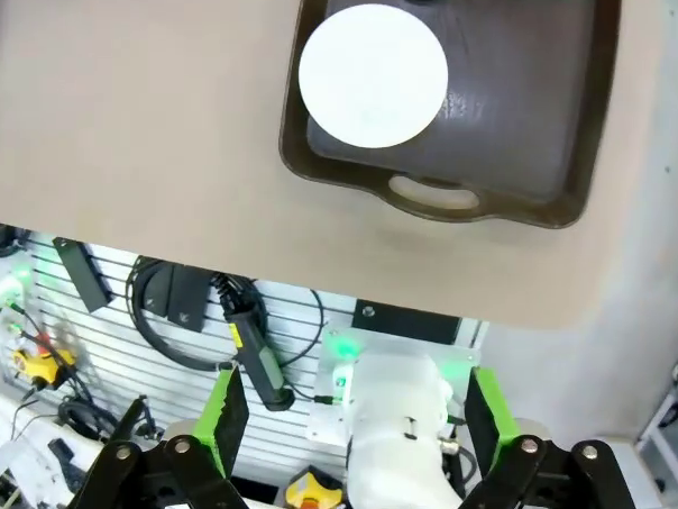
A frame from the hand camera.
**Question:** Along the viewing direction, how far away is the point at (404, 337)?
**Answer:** 22.7 inches.

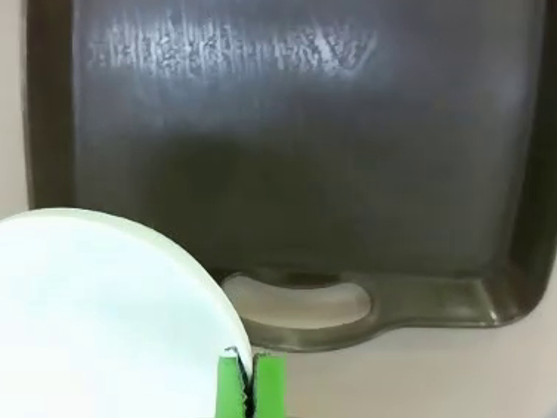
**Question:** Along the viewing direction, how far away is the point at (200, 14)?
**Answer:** 9.9 inches.

